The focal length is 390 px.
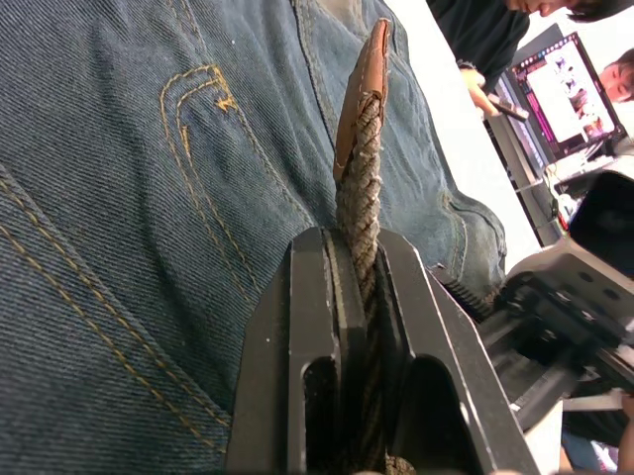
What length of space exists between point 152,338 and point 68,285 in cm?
2.2

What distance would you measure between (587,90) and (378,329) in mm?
1428

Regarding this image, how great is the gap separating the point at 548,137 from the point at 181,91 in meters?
1.382

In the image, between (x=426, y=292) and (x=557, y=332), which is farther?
(x=557, y=332)

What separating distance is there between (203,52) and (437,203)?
0.203 meters

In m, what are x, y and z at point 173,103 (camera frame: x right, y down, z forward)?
(-0.045, -0.042, 0.123)

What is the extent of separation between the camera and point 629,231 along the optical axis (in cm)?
14.1

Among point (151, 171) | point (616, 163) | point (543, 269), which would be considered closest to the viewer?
point (151, 171)

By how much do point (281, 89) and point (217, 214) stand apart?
0.088 metres

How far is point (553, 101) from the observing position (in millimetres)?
1200

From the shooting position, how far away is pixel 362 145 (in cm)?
7.9

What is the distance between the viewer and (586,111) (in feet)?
3.818

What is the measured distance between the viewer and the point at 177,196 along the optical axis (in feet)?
0.359

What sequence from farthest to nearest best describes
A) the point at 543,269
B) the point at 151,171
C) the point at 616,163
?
the point at 543,269 > the point at 616,163 > the point at 151,171

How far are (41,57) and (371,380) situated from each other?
0.109 meters

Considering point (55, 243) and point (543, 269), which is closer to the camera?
point (55, 243)

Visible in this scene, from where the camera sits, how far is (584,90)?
1.154 meters

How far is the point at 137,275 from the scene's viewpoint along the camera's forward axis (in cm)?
9.5

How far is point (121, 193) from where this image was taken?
9.8cm

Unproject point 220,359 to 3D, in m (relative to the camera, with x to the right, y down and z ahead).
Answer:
(-0.025, 0.033, 0.102)

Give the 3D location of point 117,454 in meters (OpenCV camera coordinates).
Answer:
(-0.041, 0.046, 0.080)

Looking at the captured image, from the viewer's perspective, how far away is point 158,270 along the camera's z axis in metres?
0.099
